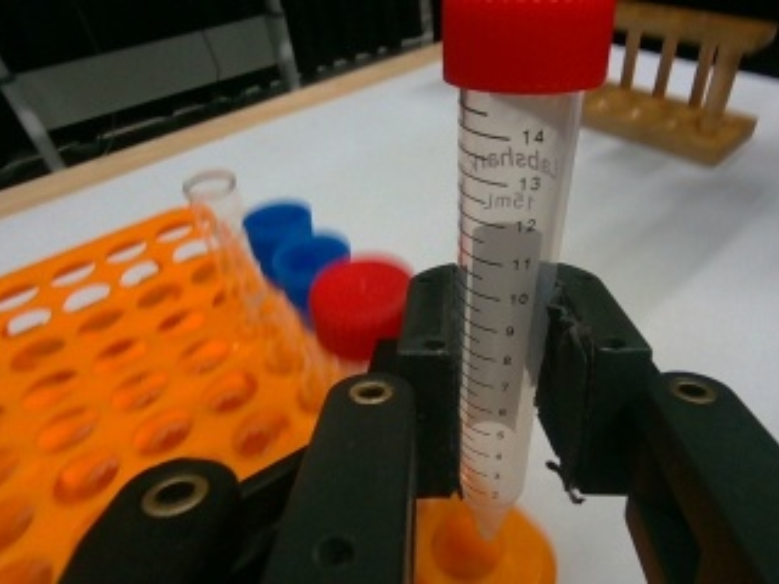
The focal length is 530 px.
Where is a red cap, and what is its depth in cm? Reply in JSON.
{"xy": [524, 45], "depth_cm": 6.1}
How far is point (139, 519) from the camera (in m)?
0.05
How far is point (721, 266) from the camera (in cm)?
28.8
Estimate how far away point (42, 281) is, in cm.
22.5
